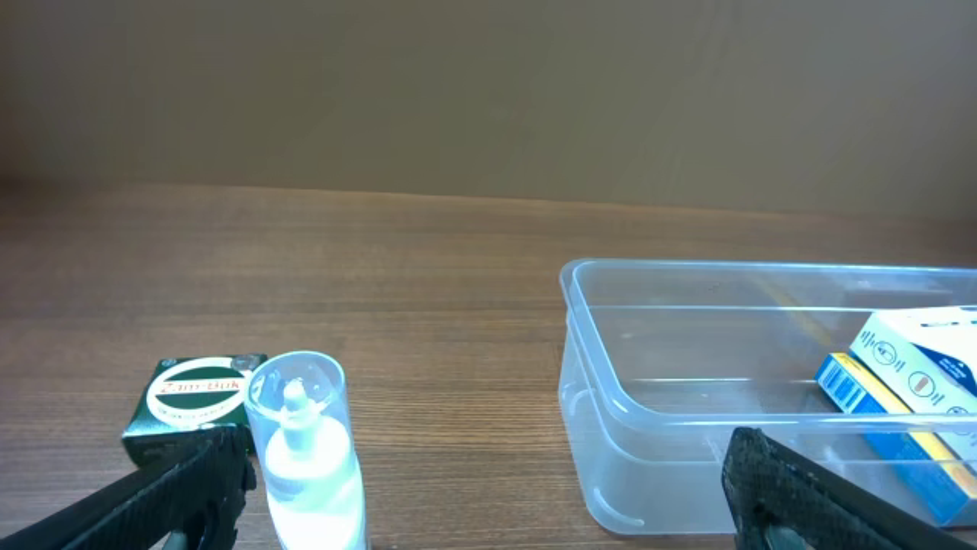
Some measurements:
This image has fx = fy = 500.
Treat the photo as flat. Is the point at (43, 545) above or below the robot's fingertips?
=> Below.
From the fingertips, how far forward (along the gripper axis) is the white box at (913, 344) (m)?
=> Roughly 0.183 meters.
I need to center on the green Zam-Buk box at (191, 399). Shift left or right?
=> Left.
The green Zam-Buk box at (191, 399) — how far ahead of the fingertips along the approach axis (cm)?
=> Roughly 15.0 centimeters.
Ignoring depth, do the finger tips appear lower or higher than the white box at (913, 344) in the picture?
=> Lower.
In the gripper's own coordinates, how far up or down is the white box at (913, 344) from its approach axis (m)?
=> Down: 0.098 meters.
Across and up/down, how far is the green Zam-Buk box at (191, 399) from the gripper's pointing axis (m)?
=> Left: 0.170 meters, down: 0.114 meters.
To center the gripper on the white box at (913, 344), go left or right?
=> Right.
